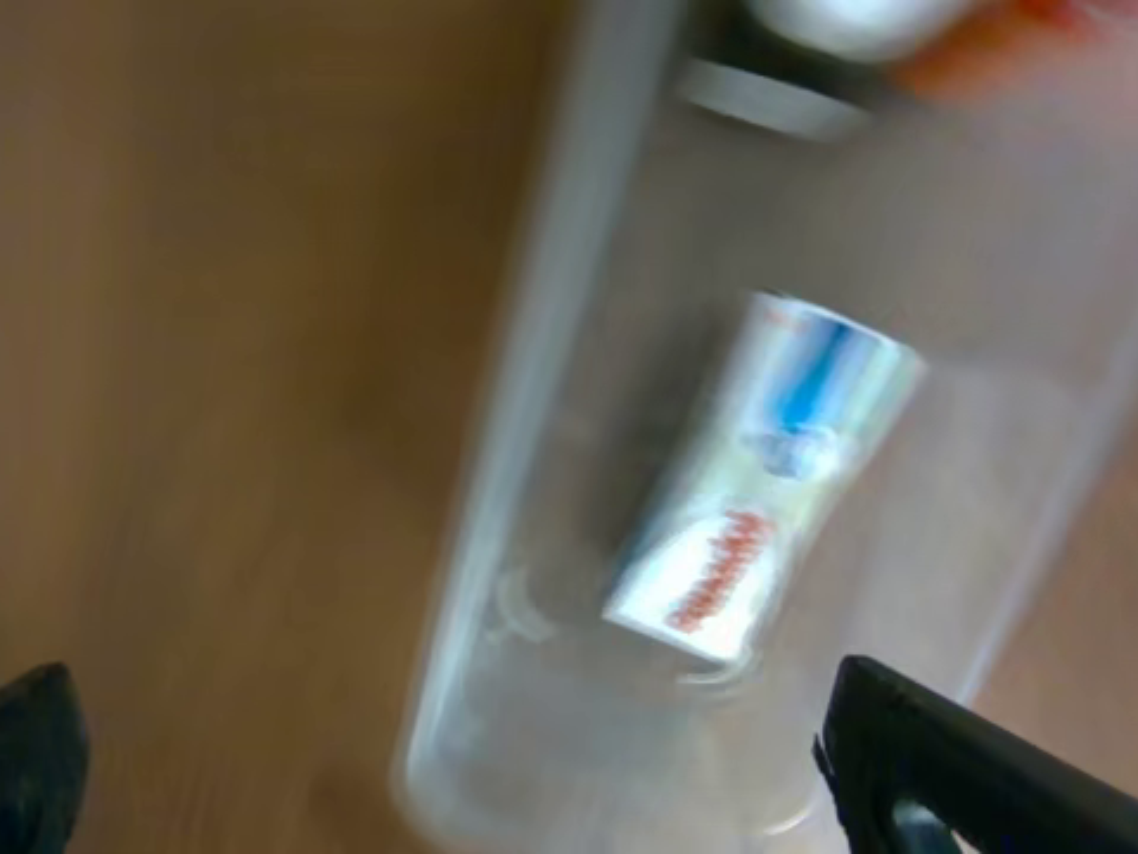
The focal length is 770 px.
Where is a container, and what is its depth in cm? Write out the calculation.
Position in the image: (994, 226)
Edges: (498, 355), (1081, 495)
Span in the image = sqrt((1081 - 498)^2 + (495 - 355)^2) = 600 px
Physical span: about 21.1 cm
Depth = focal length * physical span / span in the image = 770 * 21.1 / 600 = 27.1 cm
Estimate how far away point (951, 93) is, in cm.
24.5
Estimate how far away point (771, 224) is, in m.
0.26
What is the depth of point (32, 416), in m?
0.33
